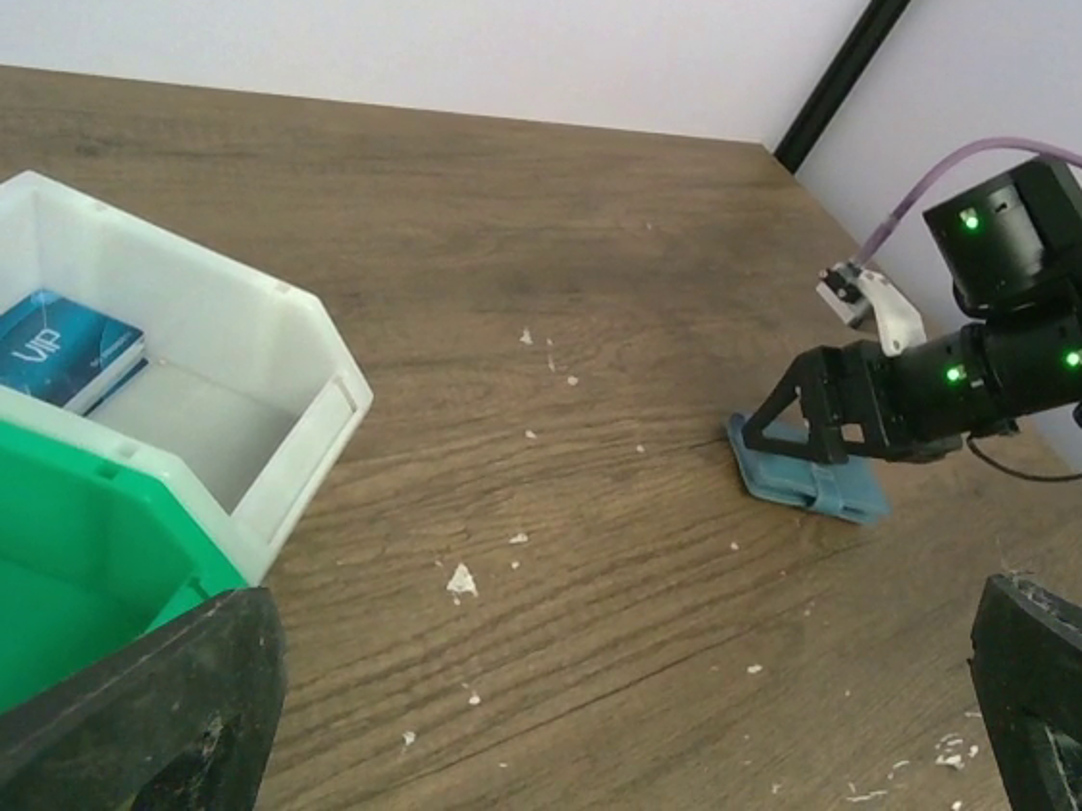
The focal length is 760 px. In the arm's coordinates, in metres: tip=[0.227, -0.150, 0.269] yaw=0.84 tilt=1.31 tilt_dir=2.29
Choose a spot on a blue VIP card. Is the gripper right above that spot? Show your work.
Blue VIP card: pixel (66, 353)
Going straight down, the gripper lands: below the image
Gap right in the image ≈ -0.184 m
Gap up in the image ≈ 0.217 m
Image right, in the arm's axes = (cos(yaw), sin(yaw)) = (cos(0.84), sin(0.84)) = (0.667, 0.745)
Image up, in the arm's axes = (-sin(yaw), cos(yaw)) = (-0.745, 0.667)
Move = gap right · image right + gap up · image up = -0.184 · (0.667, 0.745) + 0.217 · (-0.745, 0.667) = (-0.284, 0.008) m
Target = tip + move = (0.227, -0.150) + (-0.284, 0.008) = (-0.057, -0.142) m
Distance to move = √((-0.284)² + 0.008²) = 0.284 m
Lined up (within 0.02 m)? 0.284 ≥ 0.02, so no
